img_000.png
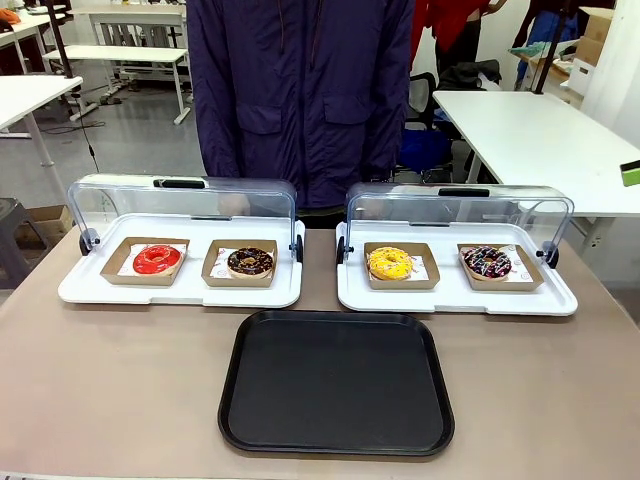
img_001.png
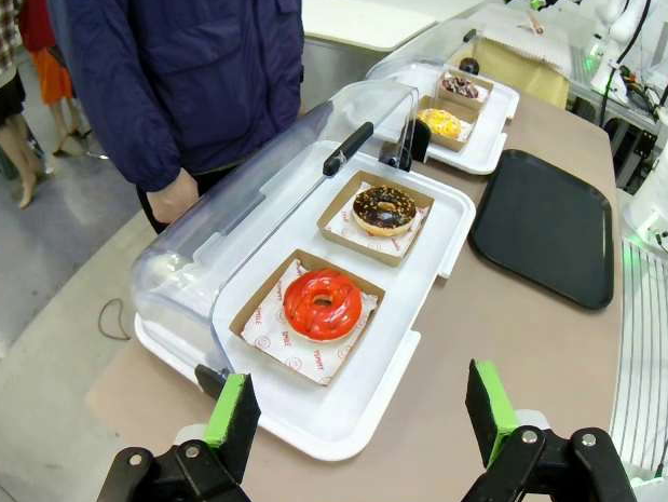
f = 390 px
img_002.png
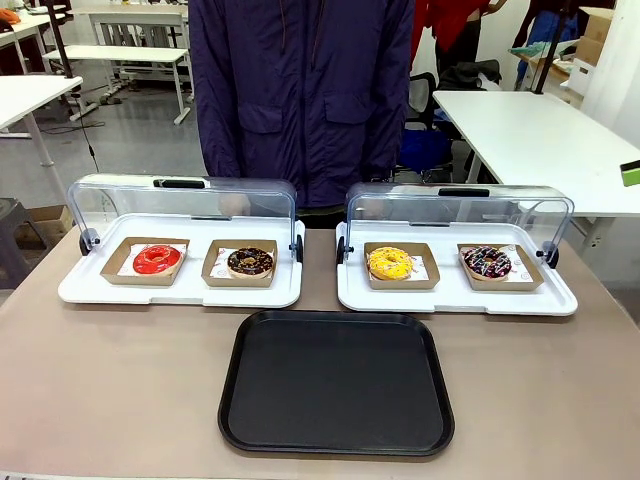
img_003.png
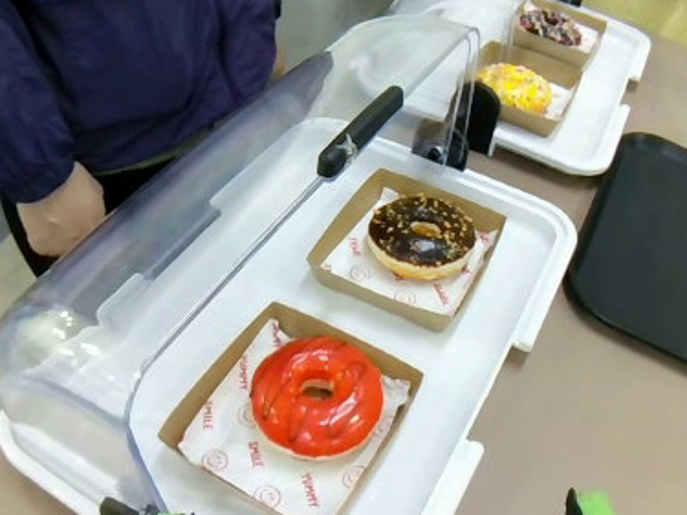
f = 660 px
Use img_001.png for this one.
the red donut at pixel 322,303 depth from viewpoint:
46.0 centimetres
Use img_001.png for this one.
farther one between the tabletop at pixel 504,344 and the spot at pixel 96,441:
The spot at pixel 96,441
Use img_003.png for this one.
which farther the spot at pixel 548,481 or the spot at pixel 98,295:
The spot at pixel 548,481
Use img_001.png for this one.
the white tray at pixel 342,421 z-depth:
38.8 centimetres
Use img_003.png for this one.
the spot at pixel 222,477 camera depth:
42.4 centimetres
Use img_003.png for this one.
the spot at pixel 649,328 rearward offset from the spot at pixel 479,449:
12.2 centimetres
